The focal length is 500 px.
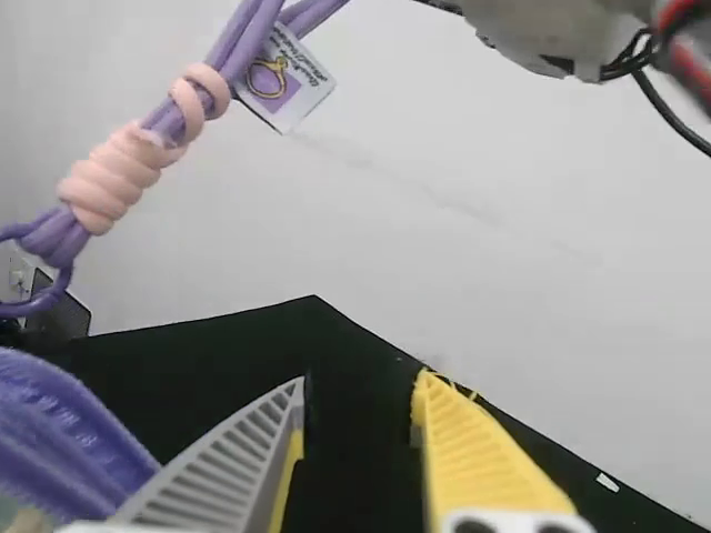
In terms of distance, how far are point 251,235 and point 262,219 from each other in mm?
40

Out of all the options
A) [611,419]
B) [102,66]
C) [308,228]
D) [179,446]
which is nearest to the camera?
[179,446]

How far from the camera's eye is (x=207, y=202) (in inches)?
37.15

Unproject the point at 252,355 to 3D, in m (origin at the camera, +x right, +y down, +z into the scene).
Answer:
(-0.100, 0.104, 0.558)

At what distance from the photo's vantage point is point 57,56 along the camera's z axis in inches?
49.40

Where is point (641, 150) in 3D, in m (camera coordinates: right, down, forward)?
(0.309, -0.116, 0.524)

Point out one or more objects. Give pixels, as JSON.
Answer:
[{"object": "paper tag", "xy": [282, 84]}]

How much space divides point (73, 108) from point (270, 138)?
2.215 ft

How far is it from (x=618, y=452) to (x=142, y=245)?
93.5 cm

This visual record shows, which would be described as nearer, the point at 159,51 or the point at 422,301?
the point at 422,301

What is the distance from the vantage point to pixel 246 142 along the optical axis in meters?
0.87

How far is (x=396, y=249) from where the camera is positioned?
70.1cm

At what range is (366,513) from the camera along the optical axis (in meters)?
0.40

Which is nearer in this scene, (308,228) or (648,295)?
(648,295)

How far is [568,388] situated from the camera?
595 millimetres

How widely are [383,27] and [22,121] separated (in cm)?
118.2

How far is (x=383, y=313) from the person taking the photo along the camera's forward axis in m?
0.72

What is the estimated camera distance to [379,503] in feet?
1.37
